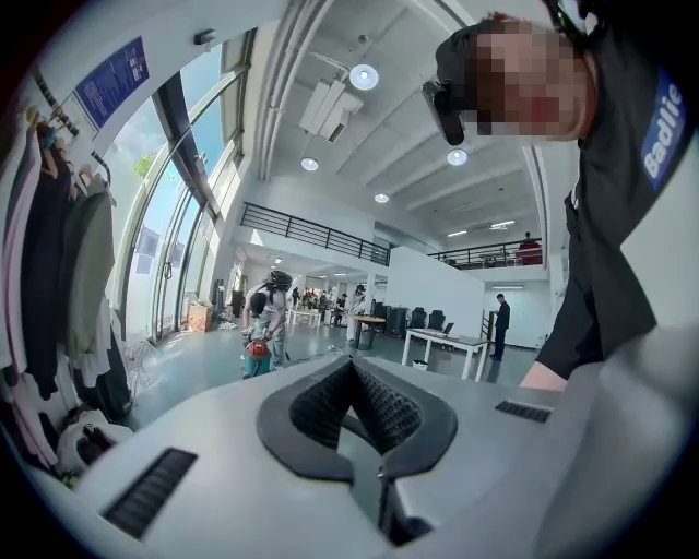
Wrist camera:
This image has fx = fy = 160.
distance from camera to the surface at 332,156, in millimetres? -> 5305
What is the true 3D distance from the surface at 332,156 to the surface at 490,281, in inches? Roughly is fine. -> 283
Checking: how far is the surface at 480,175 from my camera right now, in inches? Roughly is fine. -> 179
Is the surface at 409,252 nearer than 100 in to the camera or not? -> no
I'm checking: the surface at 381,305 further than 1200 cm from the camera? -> no
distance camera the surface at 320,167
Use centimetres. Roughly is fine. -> 590
